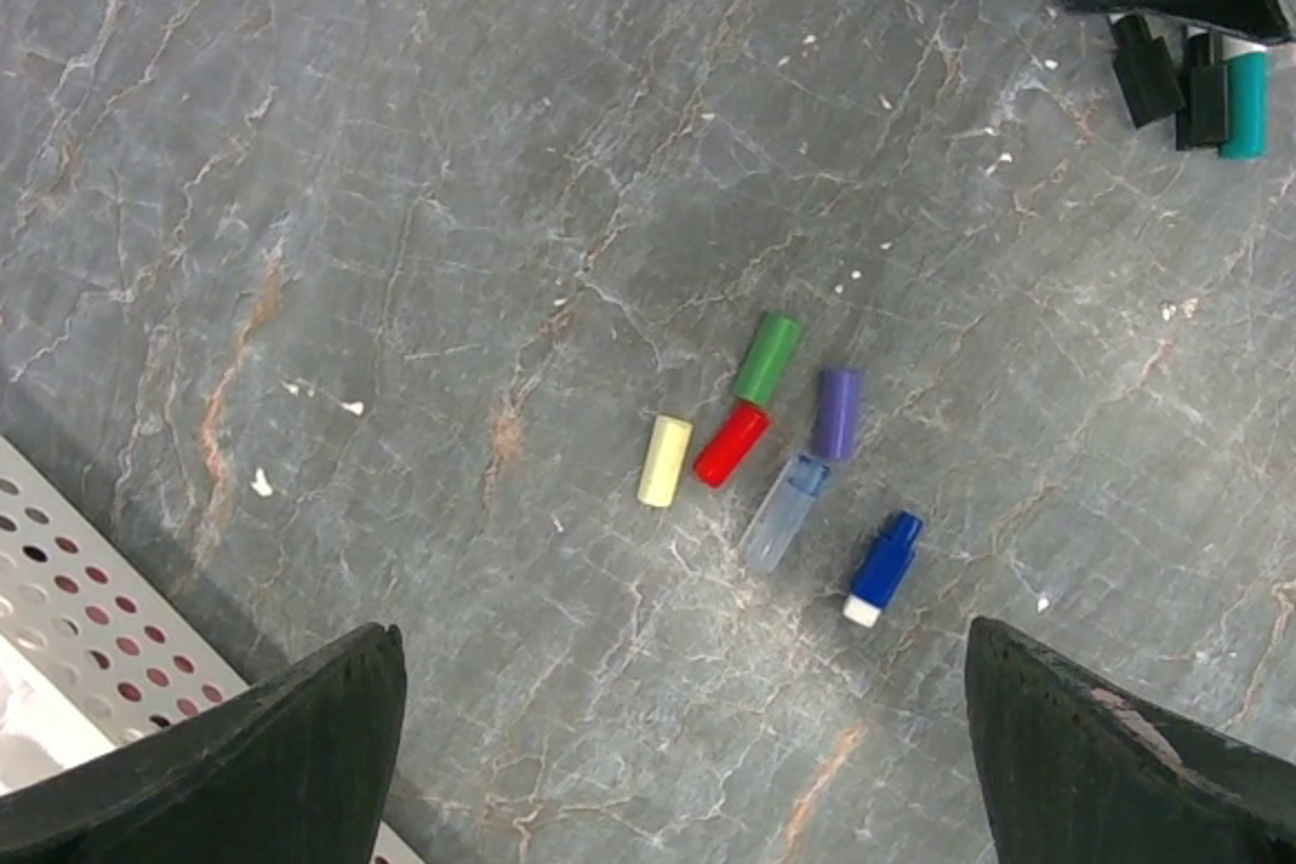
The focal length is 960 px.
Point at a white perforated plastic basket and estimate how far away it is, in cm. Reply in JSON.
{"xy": [78, 625], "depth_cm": 31.9}
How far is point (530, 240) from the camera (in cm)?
33.3
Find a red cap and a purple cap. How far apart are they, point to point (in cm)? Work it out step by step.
Red cap: pixel (745, 425), depth ~ 32.9 cm
Purple cap: pixel (839, 416), depth ~ 32.4 cm
Gap across the image ~ 3.1 cm
Depth gap = 32.9 - 32.4 = 0.5 cm
Distance = sqrt(gap across the image**2 + depth gap**2) = sqrt(3.1**2 + 0.5**2) = 3.1 cm
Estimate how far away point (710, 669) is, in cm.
35.4
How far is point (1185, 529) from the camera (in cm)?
33.0
